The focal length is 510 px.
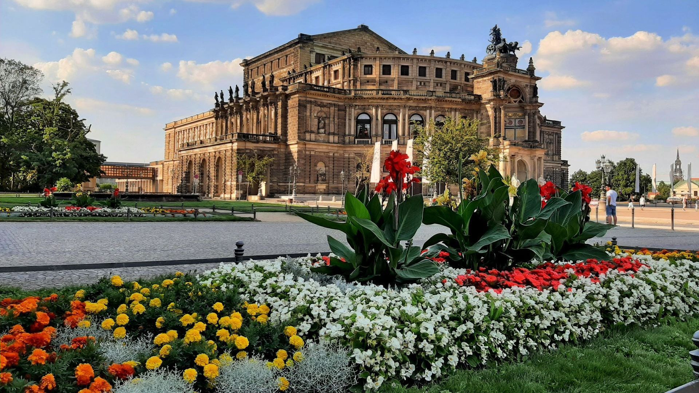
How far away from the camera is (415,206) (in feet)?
20.4

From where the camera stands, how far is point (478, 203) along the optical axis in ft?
22.3

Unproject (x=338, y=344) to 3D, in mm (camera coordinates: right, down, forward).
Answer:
(-91, 1254, 4336)

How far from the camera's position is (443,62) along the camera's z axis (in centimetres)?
6706

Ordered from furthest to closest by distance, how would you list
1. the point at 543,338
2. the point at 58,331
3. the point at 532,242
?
the point at 532,242 > the point at 543,338 > the point at 58,331

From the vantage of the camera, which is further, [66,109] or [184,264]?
[66,109]

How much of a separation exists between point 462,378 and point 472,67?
7001 cm

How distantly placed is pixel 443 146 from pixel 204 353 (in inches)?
1645

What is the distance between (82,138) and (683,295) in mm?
55176

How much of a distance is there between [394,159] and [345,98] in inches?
2308

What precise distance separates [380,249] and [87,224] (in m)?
17.4

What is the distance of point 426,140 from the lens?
46.1 m

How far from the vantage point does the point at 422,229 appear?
2405 centimetres

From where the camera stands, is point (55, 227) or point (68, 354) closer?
point (68, 354)

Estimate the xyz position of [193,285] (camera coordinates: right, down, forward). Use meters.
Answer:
(-1.76, 1.00, 5.77)

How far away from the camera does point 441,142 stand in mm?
44312

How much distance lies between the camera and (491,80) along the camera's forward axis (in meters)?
64.8

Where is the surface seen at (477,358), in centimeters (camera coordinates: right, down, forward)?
(117, 148, 469)

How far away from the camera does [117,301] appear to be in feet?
16.6

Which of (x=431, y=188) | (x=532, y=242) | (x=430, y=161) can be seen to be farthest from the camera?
(x=431, y=188)

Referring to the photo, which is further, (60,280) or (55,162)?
(55,162)

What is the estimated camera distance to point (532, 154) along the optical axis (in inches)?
2544

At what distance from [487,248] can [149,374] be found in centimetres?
497
